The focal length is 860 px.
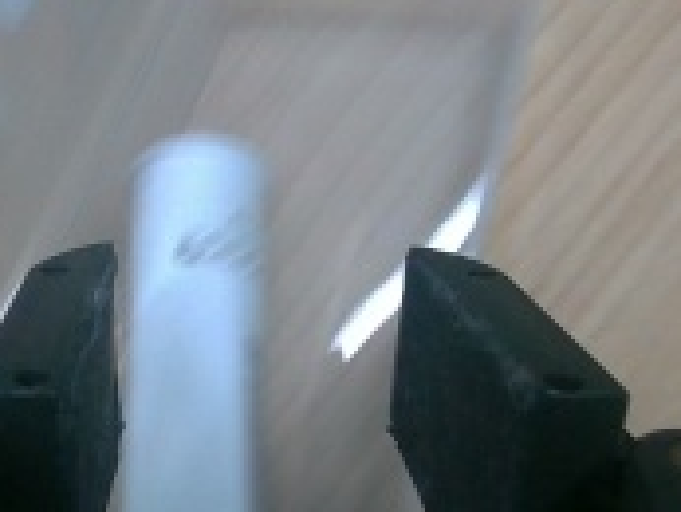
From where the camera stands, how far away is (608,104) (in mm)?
179

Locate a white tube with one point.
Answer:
[194,454]

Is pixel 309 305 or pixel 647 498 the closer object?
pixel 647 498

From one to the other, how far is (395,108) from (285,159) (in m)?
0.025

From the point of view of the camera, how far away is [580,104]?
0.180 m

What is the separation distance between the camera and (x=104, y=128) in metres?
0.189

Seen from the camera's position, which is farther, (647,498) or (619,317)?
(619,317)

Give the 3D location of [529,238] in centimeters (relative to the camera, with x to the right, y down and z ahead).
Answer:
(3.3, -0.3, 16.4)

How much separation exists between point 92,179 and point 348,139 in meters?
0.056

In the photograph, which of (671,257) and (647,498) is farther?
(671,257)

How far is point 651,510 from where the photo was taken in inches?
2.73

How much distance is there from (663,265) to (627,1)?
0.213 ft

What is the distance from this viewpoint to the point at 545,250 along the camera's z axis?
0.162 meters

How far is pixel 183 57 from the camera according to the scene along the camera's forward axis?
0.202 metres

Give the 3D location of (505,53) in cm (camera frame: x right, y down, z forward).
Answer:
(3.3, -4.2, 19.0)

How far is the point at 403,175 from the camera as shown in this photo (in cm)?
17.5

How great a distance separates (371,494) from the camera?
0.141 meters
